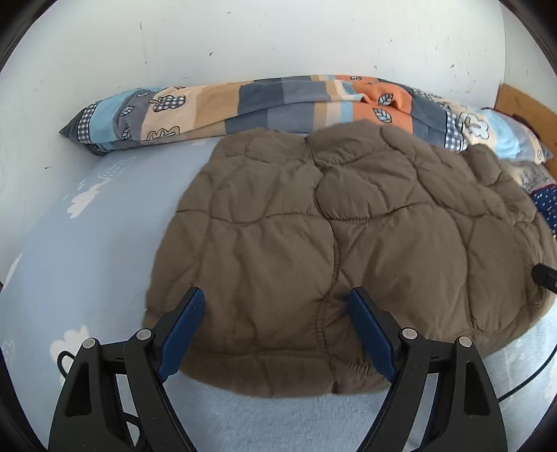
In this picture, how far from the camera is the surface at x=237, y=176? Reply in plain English.
Answer: About 199 millimeters.
Calculate the distance from the surface at x=166, y=74 to the surface at x=361, y=269. Reply in plain English.
Answer: 1171 millimeters
What is the range offset of the surface at x=435, y=131 behind the surface at x=196, y=289? Reply in plain English.
Answer: 312 millimeters.
